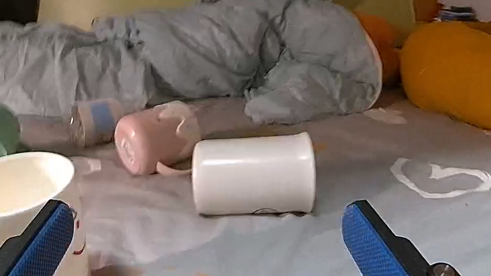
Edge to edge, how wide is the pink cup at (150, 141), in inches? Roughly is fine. ~5 inches
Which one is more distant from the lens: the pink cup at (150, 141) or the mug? the pink cup
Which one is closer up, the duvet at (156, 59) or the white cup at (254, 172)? the white cup
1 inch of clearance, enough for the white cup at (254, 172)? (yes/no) no
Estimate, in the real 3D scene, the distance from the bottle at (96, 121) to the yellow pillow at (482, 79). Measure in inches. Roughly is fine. ~30 inches
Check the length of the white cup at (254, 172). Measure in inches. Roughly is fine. ~4 inches
